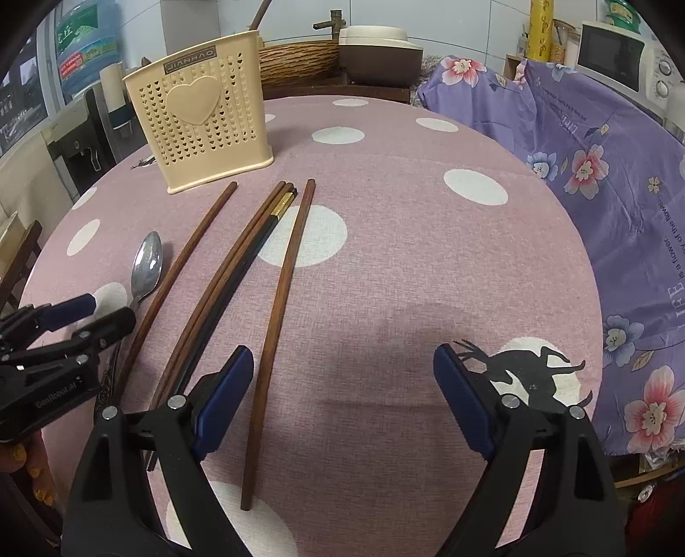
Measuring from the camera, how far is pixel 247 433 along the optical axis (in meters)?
0.102

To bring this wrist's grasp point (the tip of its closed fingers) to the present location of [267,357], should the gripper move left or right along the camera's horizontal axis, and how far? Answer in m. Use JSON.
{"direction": "left", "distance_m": 0.040}

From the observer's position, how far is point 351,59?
0.516 meters

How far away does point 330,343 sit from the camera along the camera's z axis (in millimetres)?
134

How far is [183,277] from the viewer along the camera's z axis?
0.165m

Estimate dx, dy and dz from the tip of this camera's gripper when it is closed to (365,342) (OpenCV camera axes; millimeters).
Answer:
(10, -2, 4)

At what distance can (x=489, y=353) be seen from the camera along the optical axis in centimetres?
12.5

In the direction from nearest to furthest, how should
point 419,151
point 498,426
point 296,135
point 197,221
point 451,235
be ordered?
point 498,426, point 451,235, point 197,221, point 419,151, point 296,135

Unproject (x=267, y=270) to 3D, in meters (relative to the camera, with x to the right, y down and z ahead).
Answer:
(-0.049, -0.004, 0.167)

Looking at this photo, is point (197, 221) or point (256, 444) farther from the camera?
point (197, 221)

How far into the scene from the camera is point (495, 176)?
0.814 ft

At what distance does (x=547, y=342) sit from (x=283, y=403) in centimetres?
15.7

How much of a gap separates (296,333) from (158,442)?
95 millimetres

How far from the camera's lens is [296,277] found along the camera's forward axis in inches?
6.37

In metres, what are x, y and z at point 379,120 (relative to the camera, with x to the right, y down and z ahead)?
(0.057, -0.243, 0.356)

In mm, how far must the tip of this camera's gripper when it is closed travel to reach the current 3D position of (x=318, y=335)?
17

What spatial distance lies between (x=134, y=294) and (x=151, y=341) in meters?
0.051

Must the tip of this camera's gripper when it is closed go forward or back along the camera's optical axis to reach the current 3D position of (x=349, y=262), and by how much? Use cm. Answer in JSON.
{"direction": "forward", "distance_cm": 3.9}

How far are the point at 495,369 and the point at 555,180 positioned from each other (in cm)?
73.0

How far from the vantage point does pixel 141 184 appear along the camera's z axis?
276 millimetres

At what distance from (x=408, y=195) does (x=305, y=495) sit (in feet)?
0.736

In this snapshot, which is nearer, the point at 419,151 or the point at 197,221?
the point at 197,221

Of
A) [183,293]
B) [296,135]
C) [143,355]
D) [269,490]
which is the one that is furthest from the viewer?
[296,135]

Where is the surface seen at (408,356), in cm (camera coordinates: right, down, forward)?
(3.3, 4.1, 12.7)

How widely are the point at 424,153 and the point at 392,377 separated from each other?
25.7cm

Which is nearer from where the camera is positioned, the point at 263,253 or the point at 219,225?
the point at 263,253

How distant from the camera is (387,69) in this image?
20.31 inches
